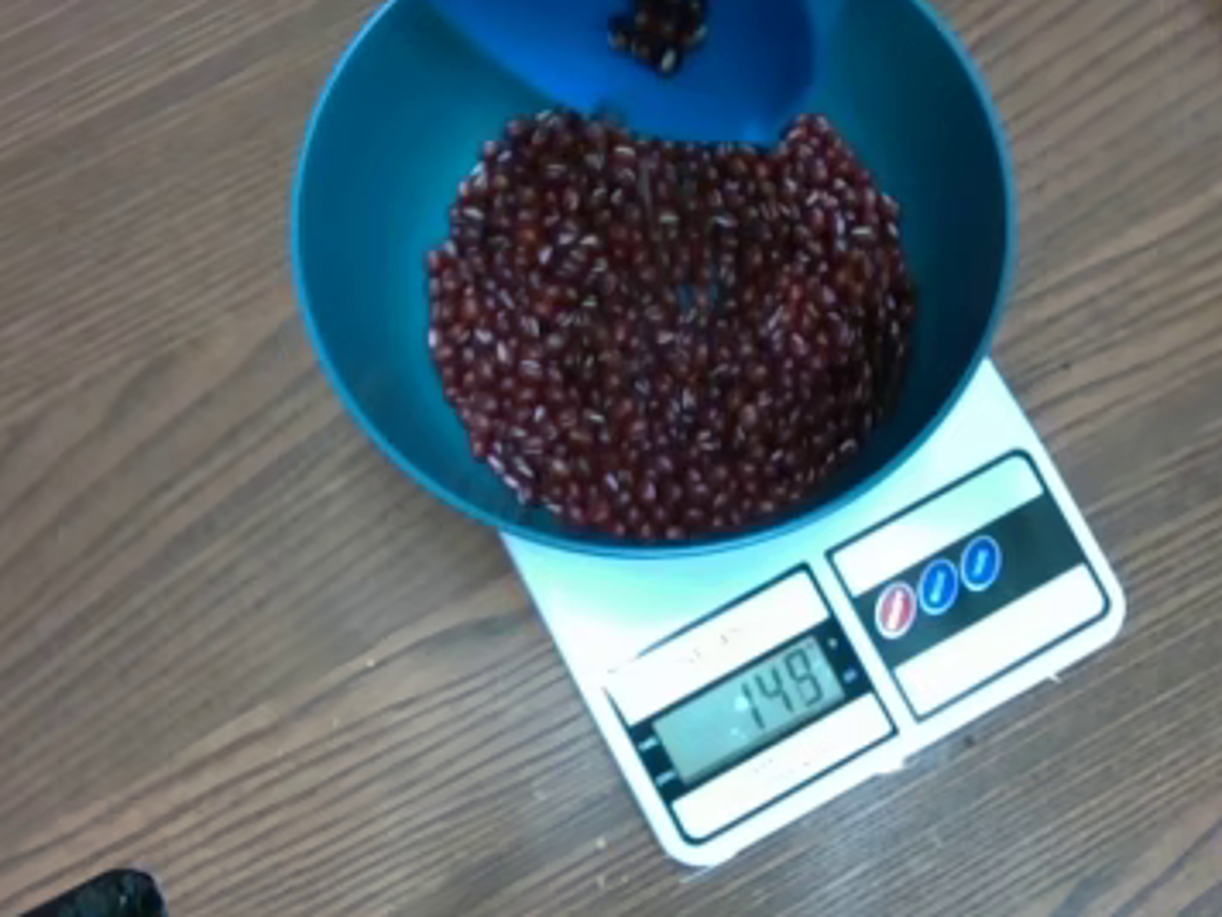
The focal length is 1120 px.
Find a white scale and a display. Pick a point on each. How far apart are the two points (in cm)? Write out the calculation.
White scale: pixel (791, 657), depth ≈ 32.1 cm
Display: pixel (743, 712), depth ≈ 31.8 cm
Offset in the image plane ≈ 2.1 cm
Depth offset = 32.1 − 31.8 = 0.3 cm
Straight-line distance = √(offset in the image plane² + depth offset²) = √(2.1² + 0.3²) = 2.1 cm
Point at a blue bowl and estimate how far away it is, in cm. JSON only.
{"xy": [423, 97], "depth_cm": 29.2}
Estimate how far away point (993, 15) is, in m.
0.386
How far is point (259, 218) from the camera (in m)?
0.369
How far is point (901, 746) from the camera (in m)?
0.319
